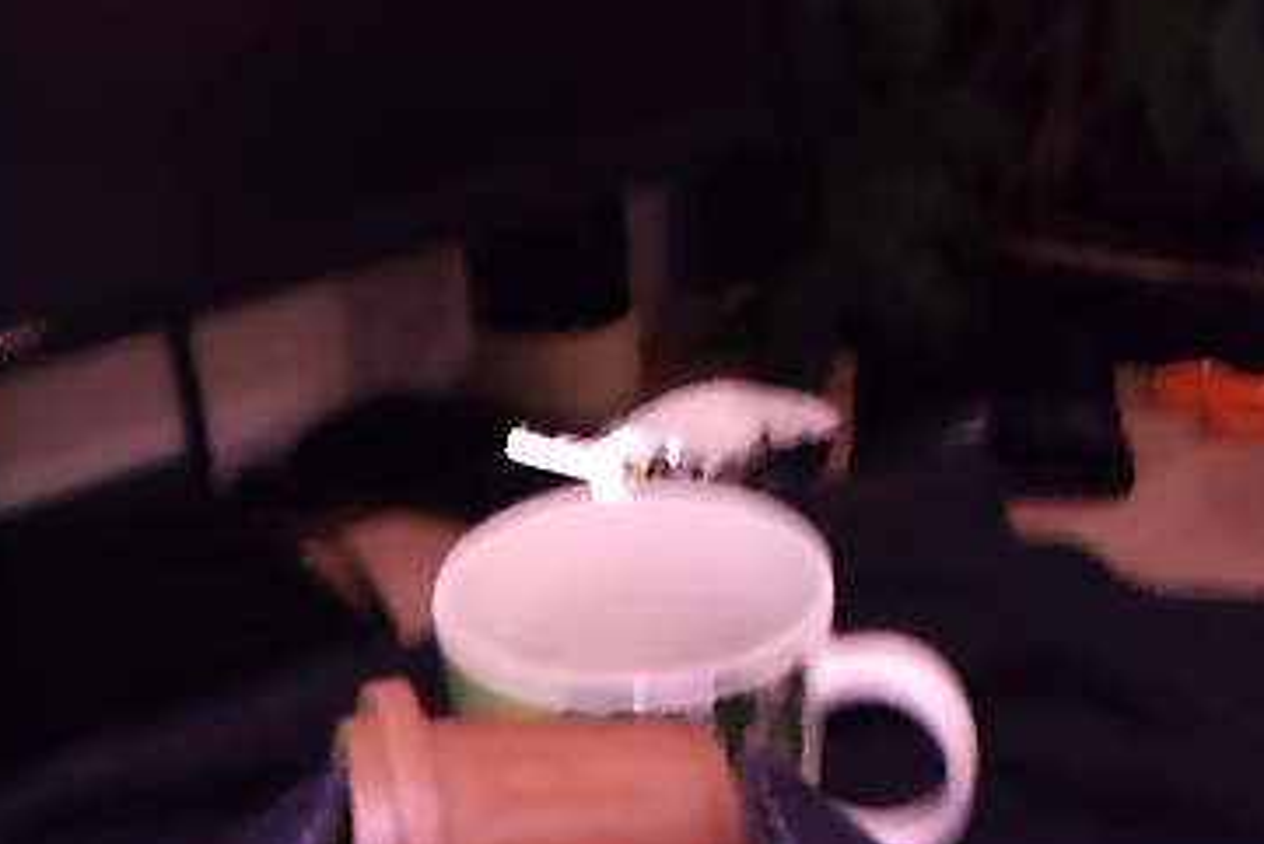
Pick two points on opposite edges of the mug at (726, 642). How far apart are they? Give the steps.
Physical size: about 11.1 cm
Endpoints: (453, 550), (970, 725)
Size in the image = sqrt((970 - 453)^2 + (725 - 550)^2) = 546 px
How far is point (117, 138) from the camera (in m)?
0.405
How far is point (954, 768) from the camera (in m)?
0.311
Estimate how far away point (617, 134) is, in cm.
48.8
